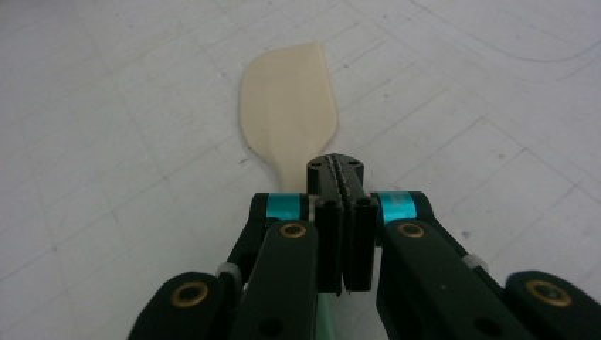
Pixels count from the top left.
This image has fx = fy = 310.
depth of the mat at pixel (x=107, y=142) ... 14.0 cm
the mat at pixel (x=107, y=142) distance from point (x=347, y=20) ... 13.1 cm
camera depth of the broad blade at pixel (x=288, y=99) ... 13.9 cm
